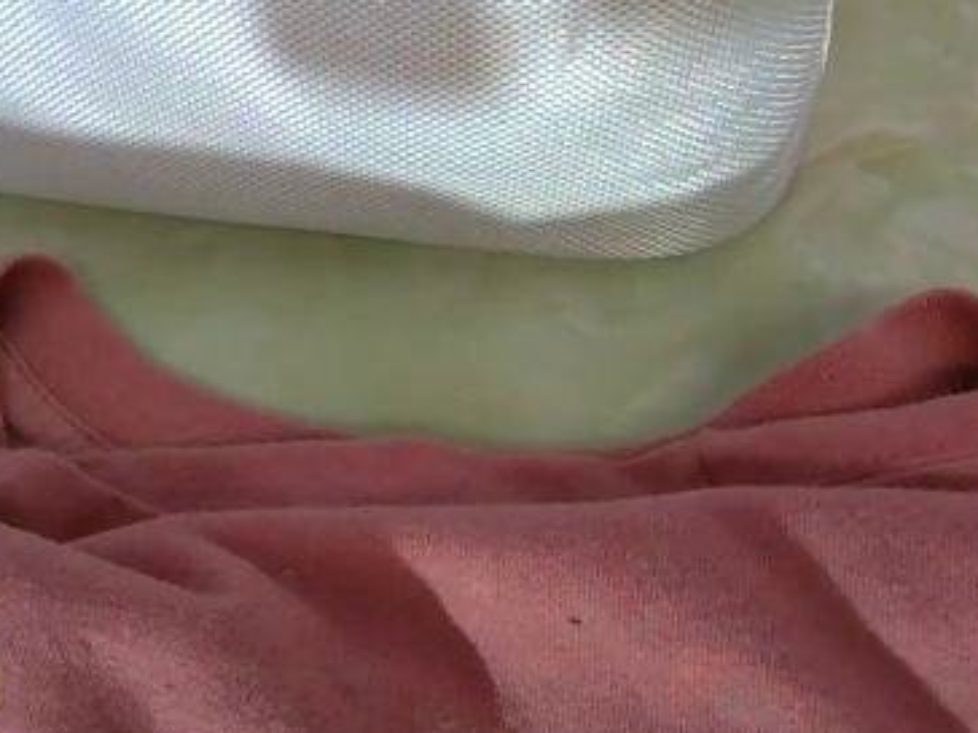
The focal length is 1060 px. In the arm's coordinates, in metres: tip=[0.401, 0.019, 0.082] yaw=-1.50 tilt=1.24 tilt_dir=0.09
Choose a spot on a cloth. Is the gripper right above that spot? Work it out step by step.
Cloth: pixel (721, 659)
Where the gripper would land: (527, 730)
Error right in the picture: about 0.022 m
Error up in the picture: about 0.005 m
Picture right, in the arm's axes = (cos(yaw), sin(yaw)) = (cos(-1.50), sin(-1.50)) = (0.071, -0.997)
Picture up, in the arm's axes = (-sin(yaw), cos(yaw)) = (0.997, 0.071)
Move = error right * picture right + error up * picture up = 0.022 * (0.071, -0.997) + 0.005 * (0.997, 0.071) = (0.007, -0.022) m
New position = tip + move = (0.401, 0.019) + (0.007, -0.022) = (0.408, -0.003) m
Length of the move = sqrt(0.007^2 + (-0.022)^2) = 0.023 m
Lined up (within 0.02 m)? 0.023 >= 0.02, so no
